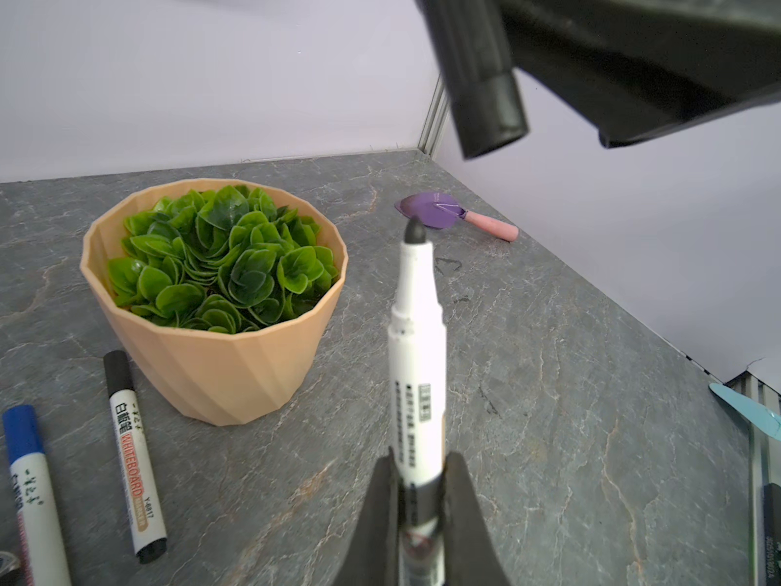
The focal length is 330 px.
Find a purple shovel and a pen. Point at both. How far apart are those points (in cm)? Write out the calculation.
Purple shovel: at (437, 210), depth ≈ 52.1 cm
Pen: at (417, 328), depth ≈ 6.7 cm
Offset across the image ≈ 12.8 cm
Depth offset = 52.1 - 6.7 = 45.4 cm
Distance = √(offset across the image² + depth offset²) = √(12.8² + 45.4²) = 47.2 cm
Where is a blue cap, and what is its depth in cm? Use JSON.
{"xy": [19, 420], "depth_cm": 20.0}
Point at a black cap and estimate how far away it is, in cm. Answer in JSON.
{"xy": [114, 361], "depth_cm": 24.0}
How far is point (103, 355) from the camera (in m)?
0.250
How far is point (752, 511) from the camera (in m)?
0.345
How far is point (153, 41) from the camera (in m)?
0.366
